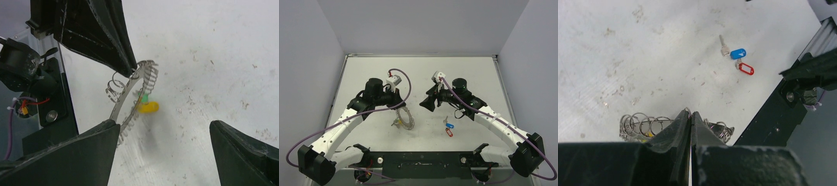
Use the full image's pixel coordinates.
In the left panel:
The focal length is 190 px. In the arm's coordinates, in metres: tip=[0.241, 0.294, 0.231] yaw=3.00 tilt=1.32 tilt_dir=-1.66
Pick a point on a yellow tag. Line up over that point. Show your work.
Yellow tag: at (149, 107)
Where the gripper would land: (188, 161)
Error right in the picture ≈ -0.080 m
Error up in the picture ≈ 0.113 m
Picture right, in the arm's axes = (cos(yaw), sin(yaw)) = (cos(3.00), sin(3.00)) = (-0.990, 0.141)
Picture up, in the arm's axes = (-sin(yaw), cos(yaw)) = (-0.141, -0.990)
Move = error right * picture right + error up * picture up = -0.080 * (-0.990, 0.141) + 0.113 * (-0.141, -0.990) = (0.063, -0.123) m
New position = tip + move = (0.241, 0.294) + (0.063, -0.123) = (0.304, 0.171) m
Distance to move = sqrt(0.063^2 + (-0.123)^2) = 0.138 m
Lined up before moving (within 0.02 m)? 0.138 >= 0.02, so no
